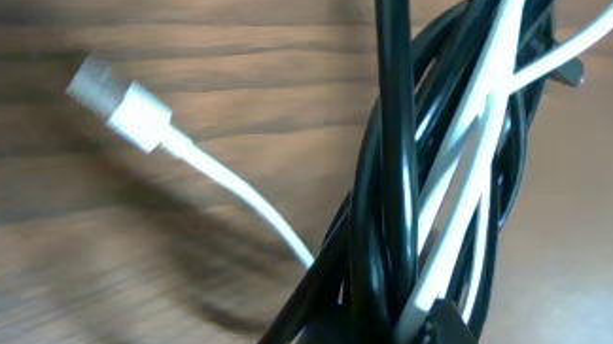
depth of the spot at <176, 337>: 17.5 centimetres.
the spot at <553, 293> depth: 27.8 centimetres.
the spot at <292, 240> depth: 19.9 centimetres.
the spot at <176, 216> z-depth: 17.8 centimetres.
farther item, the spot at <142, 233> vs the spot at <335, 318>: The spot at <142, 233>.
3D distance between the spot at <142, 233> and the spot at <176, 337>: 2.9 centimetres.
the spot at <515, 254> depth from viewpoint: 26.4 centimetres.
